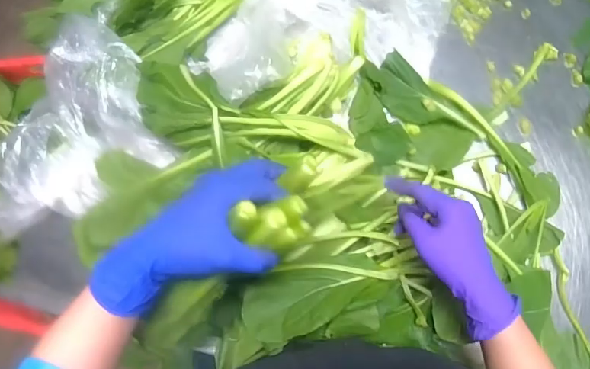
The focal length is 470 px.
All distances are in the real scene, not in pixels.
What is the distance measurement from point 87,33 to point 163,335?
419 mm

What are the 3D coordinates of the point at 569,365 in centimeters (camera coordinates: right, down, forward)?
(33.8, 19.2, 46.0)

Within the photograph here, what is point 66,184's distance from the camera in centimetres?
54.1

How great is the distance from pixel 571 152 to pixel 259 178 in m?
0.458

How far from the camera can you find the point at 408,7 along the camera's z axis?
1.904ft

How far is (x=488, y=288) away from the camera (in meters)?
0.386

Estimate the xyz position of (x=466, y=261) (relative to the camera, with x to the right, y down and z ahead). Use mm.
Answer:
(153, 62, 391)

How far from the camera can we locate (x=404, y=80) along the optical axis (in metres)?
0.584

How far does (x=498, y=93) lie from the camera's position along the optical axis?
0.590 m

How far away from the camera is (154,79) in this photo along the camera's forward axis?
543 mm

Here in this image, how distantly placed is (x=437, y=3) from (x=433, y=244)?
357 millimetres

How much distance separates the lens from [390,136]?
1.872 ft

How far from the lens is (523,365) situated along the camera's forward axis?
0.367 m

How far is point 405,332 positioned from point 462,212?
168 millimetres

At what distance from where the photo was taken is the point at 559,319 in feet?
1.694

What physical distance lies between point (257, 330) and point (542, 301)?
0.333 metres

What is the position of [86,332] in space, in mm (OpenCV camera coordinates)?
(-152, 109, 309)
